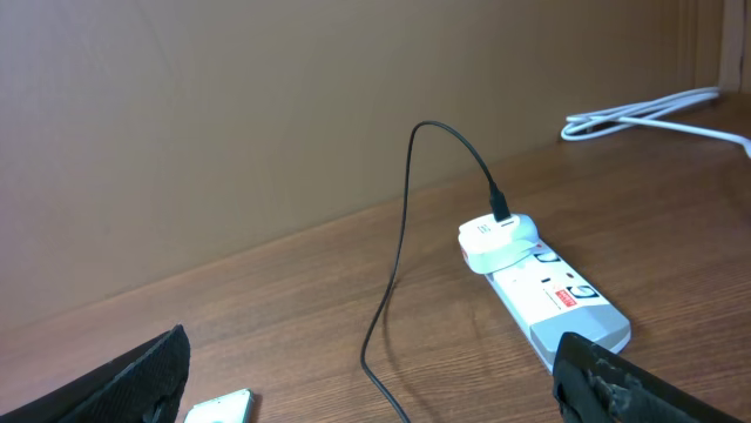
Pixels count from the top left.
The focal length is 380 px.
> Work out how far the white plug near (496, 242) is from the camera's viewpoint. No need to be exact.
34 cm
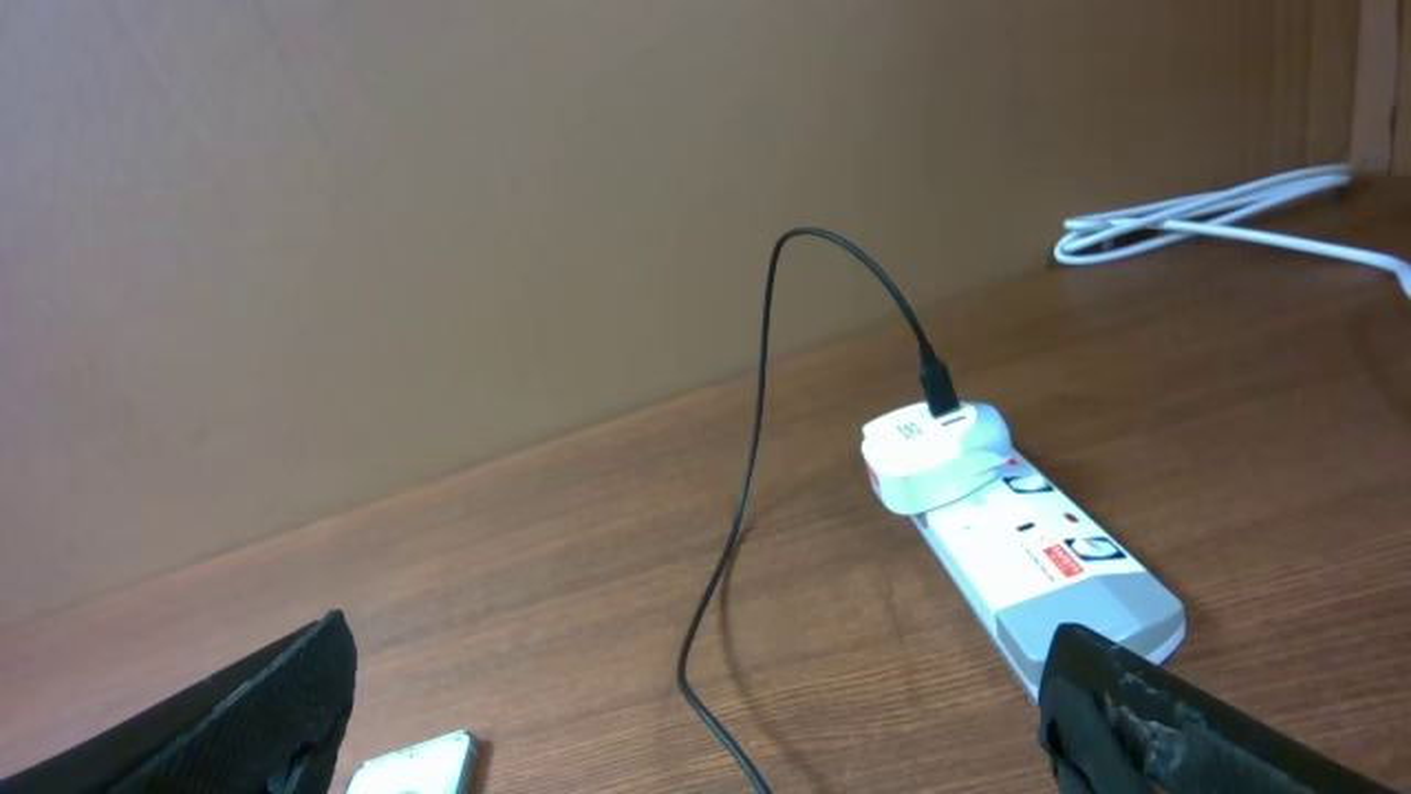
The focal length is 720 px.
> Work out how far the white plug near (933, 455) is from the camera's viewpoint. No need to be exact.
34 cm
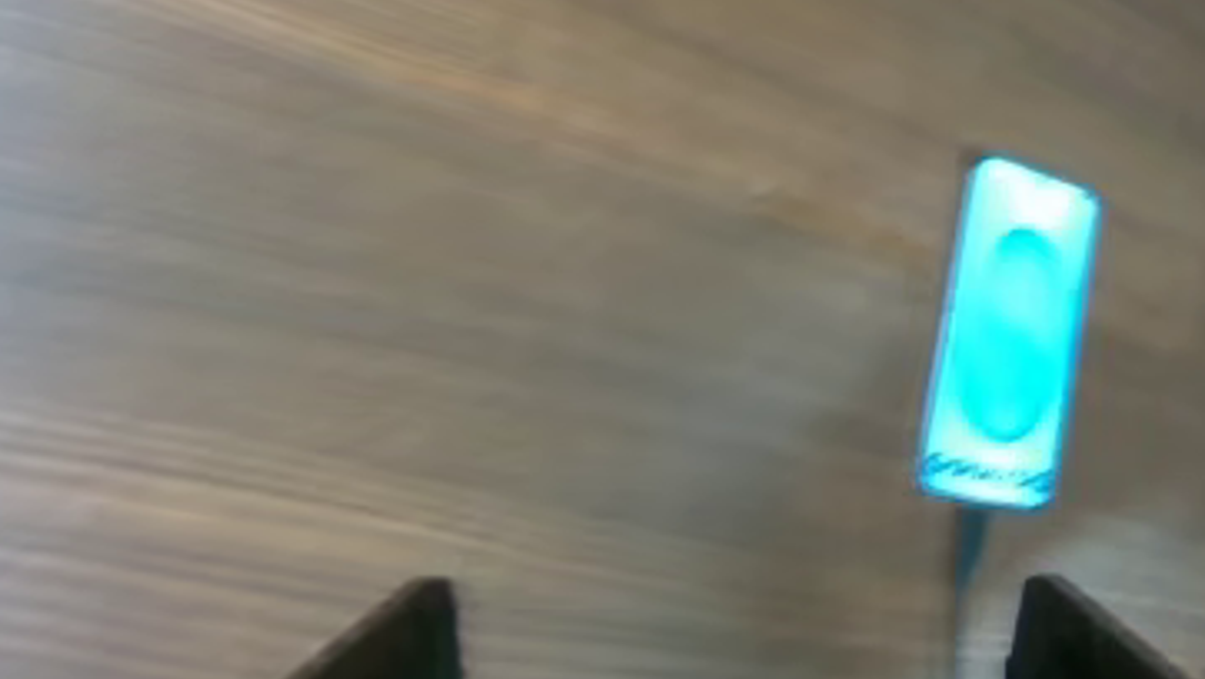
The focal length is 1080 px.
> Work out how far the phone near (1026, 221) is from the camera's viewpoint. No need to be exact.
47 cm
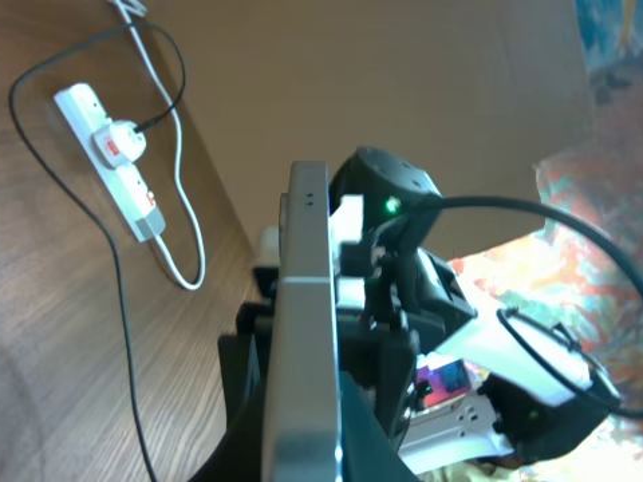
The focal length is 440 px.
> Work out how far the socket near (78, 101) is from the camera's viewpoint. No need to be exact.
49 cm
